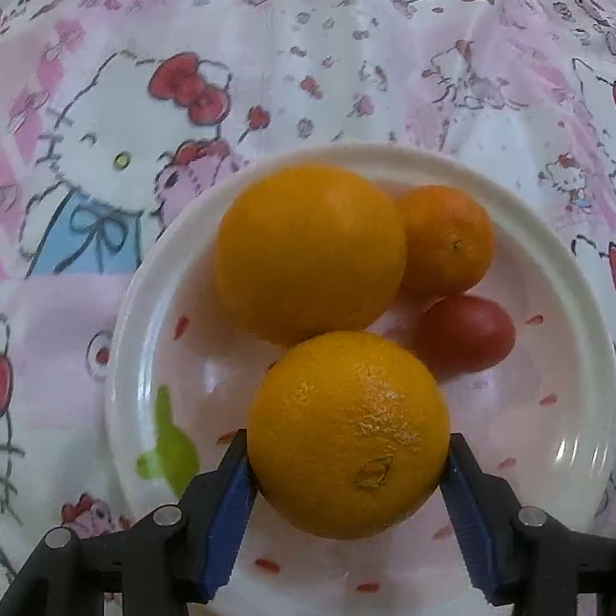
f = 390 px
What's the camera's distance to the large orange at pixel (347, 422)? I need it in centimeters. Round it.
9 centimeters
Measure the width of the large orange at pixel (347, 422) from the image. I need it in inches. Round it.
2 inches
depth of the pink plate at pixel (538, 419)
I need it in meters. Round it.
0.16 meters
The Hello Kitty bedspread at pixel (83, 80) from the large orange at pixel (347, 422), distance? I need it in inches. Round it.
8 inches
